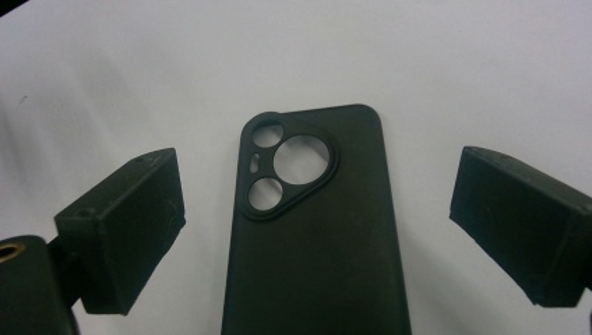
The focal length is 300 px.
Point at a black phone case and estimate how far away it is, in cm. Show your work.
Position in the image: (314, 277)
Opposite edges: (233, 219), (394, 219)
Size in pixels = 394 − 233 = 161 px
Physical size ≈ 7.6 cm
Depth = focal length × physical size / size in pixels = 300 × 7.6 / 161 = 14.2 cm
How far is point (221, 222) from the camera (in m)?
0.160
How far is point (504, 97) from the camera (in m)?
0.160
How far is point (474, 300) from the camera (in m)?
0.121
